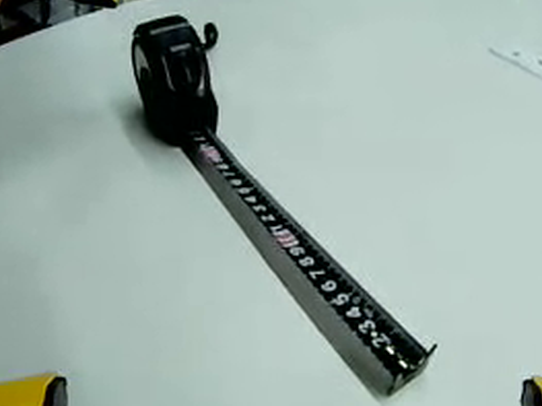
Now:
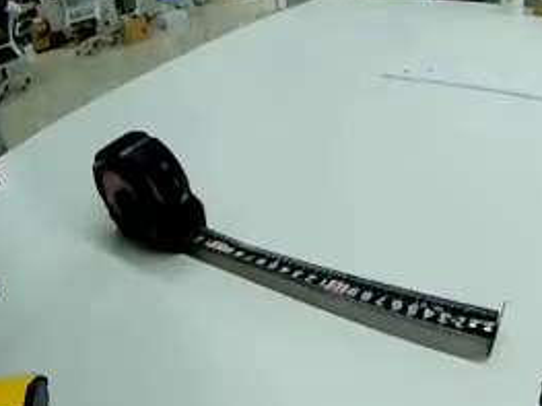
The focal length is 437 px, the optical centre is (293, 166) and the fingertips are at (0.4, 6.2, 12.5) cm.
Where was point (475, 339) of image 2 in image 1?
[382, 368]
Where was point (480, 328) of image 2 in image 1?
[395, 359]
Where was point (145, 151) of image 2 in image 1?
[173, 35]
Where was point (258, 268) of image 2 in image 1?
[230, 188]
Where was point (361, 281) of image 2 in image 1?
[312, 243]
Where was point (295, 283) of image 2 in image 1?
[253, 217]
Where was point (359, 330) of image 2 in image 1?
[283, 296]
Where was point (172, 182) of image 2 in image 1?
[183, 71]
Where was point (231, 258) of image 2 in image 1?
[214, 168]
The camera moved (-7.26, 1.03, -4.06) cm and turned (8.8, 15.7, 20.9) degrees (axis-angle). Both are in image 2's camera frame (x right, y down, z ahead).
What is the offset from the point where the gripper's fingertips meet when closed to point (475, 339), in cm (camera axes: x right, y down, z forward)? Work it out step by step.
Match in image 1: (382, 368)
Lens distortion: too large to triangulate
Depth ≈ 21.0 cm
Right of the camera ≈ 9.8 cm
Down from the camera ≈ 9.3 cm
Offset = (right, down, depth) - fingertips = (9.8, 9.3, 21.0) - (0.4, 6.2, 12.5) = (9.4, 3.1, 8.5) cm
Between the fingers? no
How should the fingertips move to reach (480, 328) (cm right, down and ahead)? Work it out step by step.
Match in image 1: (395, 359)
Lens distortion: too large to triangulate
Depth ≈ 21.3 cm
Right of the camera ≈ 10.2 cm
Down from the camera ≈ 8.9 cm
Offset = (right, down, depth) - fingertips = (10.2, 8.9, 21.3) - (0.4, 6.2, 12.5) = (9.8, 2.7, 8.8) cm
Between the fingers? no
